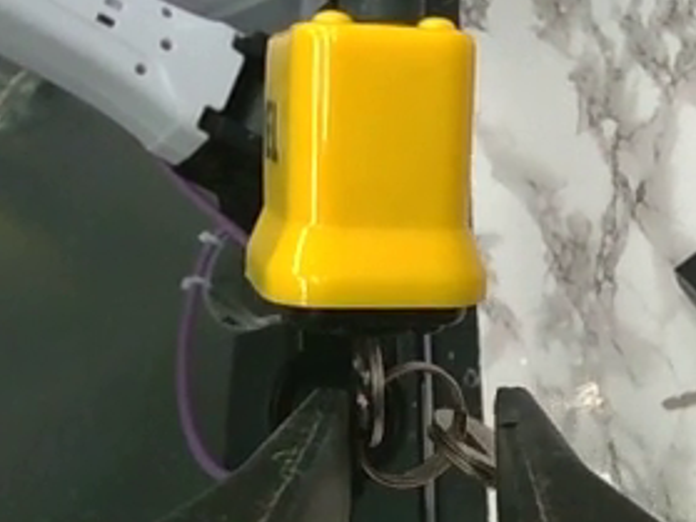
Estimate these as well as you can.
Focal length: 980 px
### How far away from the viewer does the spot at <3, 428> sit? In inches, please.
27.5

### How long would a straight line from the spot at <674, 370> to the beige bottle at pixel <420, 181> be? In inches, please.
Can't see any beige bottle.

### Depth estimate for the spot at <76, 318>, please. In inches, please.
28.3

